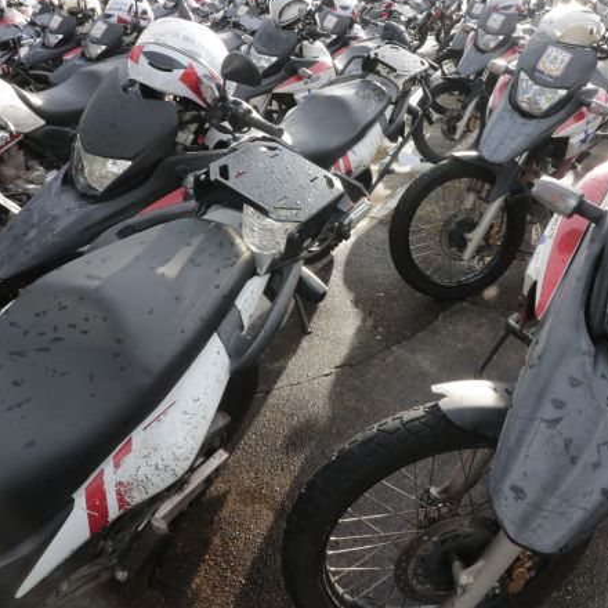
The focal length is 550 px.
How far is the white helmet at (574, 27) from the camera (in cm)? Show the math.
Edges: (544, 15), (602, 36)
Real size ≈ 33.3 cm
Size in the image = √((602 − 544)² + (36 − 15)²) = 62 px
Depth = focal length × real size ÷ size in the image = 550 × 33.3 ÷ 62 = 295.4 cm
